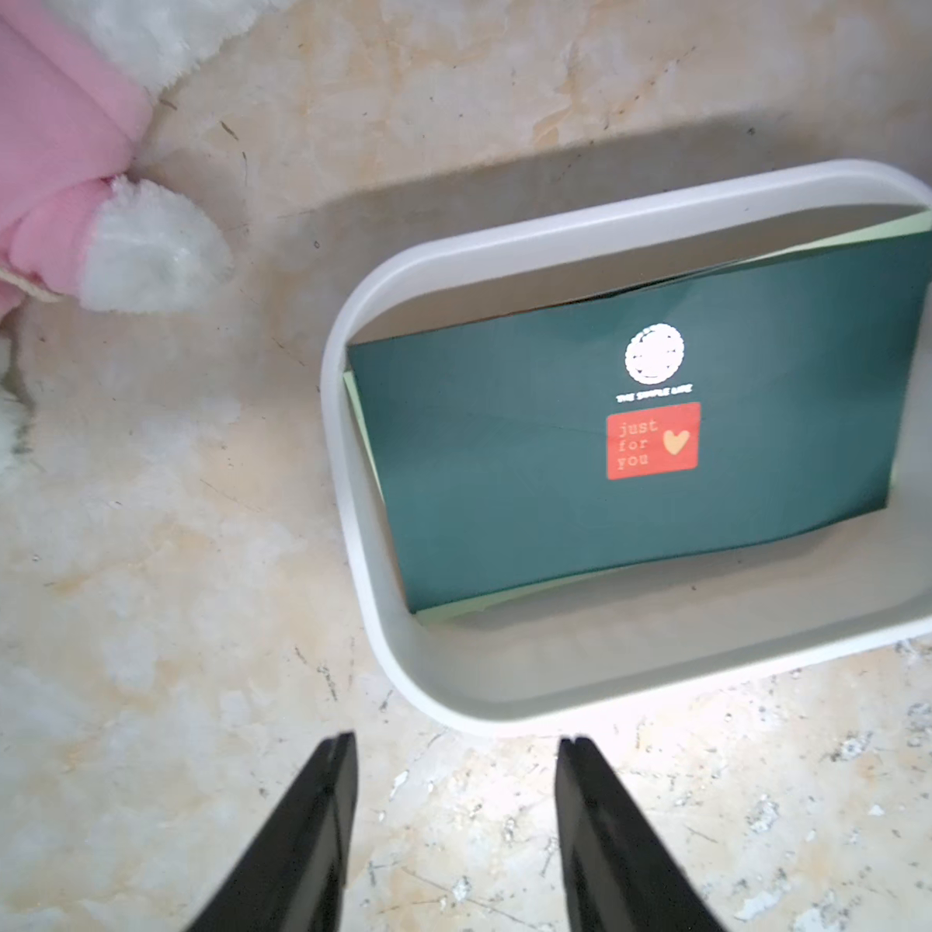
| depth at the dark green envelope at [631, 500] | 21 cm |
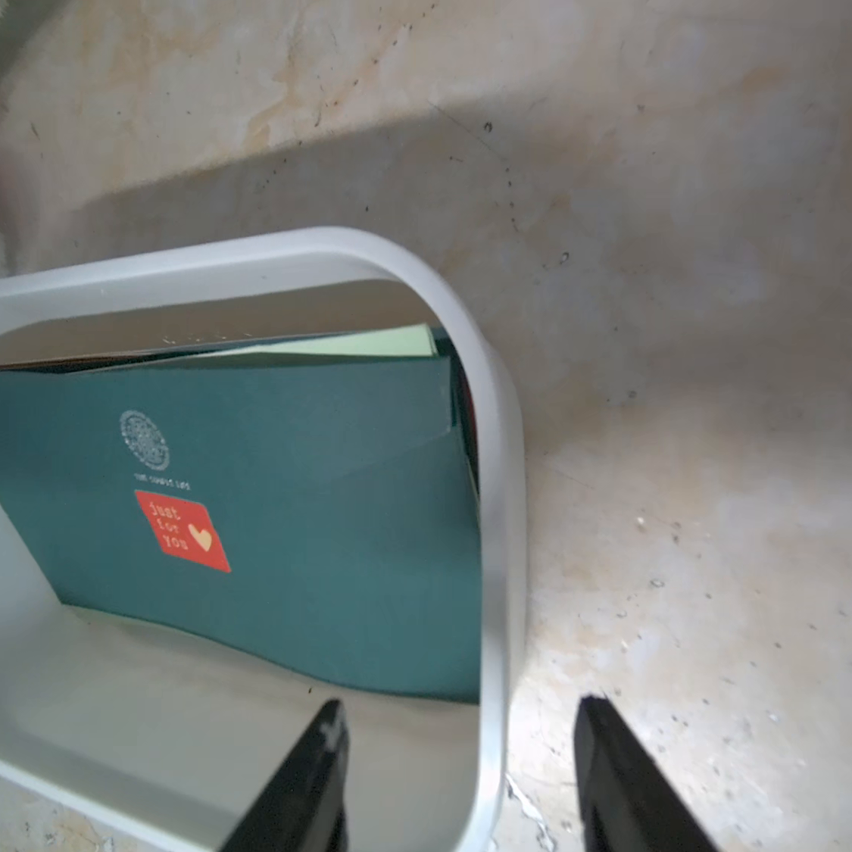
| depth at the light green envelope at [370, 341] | 12 cm |
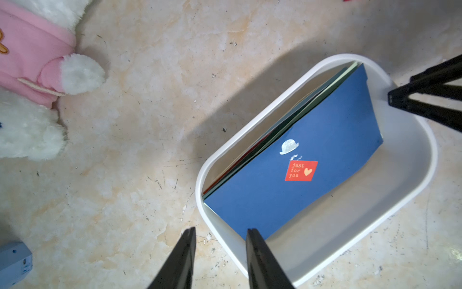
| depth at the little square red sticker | 20 cm |
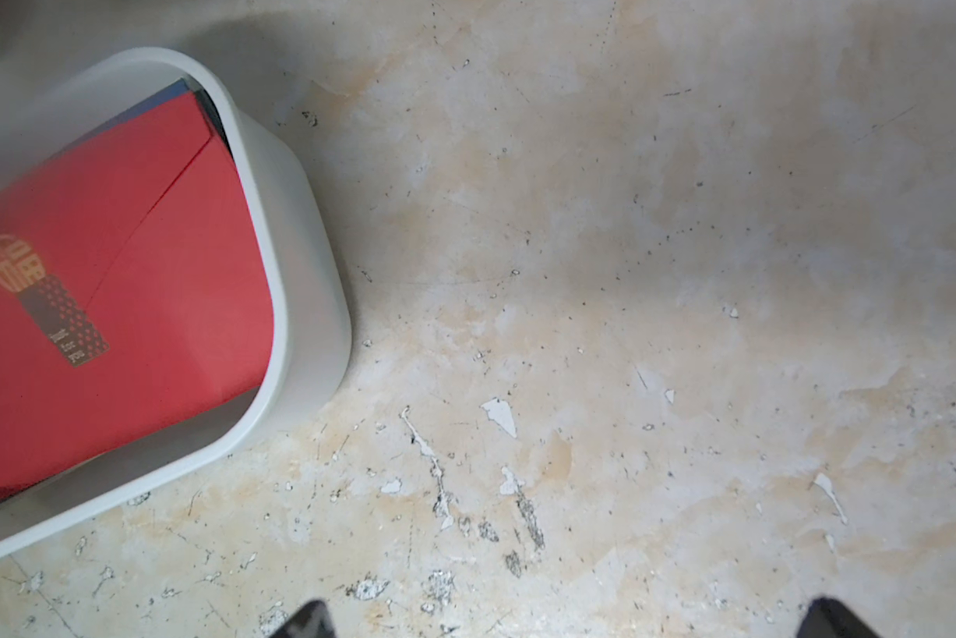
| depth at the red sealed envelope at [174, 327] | 22 cm |
